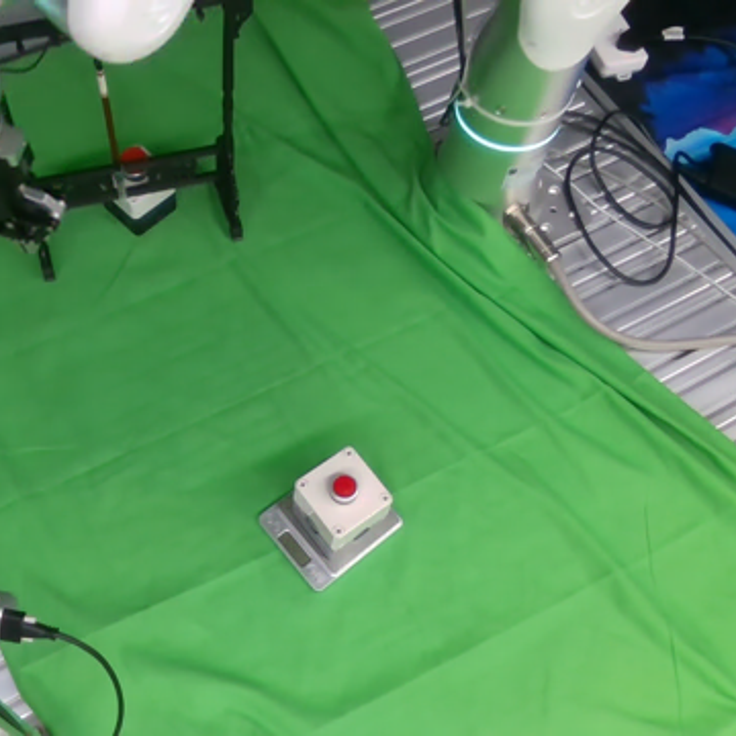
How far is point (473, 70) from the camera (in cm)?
103.5
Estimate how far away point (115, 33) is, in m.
0.588
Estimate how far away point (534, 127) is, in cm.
104.9
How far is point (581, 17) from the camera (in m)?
0.909
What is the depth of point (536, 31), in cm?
92.0
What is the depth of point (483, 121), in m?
1.061
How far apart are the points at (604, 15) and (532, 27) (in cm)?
7.1
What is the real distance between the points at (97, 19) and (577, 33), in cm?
55.5
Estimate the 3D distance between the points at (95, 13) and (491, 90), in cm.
57.4
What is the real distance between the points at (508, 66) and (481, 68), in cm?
4.0
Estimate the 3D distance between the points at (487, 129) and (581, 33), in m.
0.159
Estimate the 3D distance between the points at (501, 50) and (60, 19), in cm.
54.5
